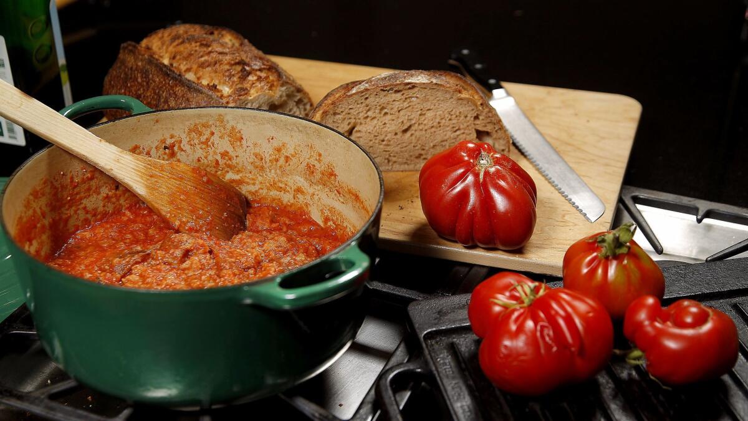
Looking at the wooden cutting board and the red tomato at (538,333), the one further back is the wooden cutting board.
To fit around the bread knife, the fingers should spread 27mm.
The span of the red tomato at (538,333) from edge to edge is 103mm.
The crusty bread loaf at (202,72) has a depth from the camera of 1073mm.
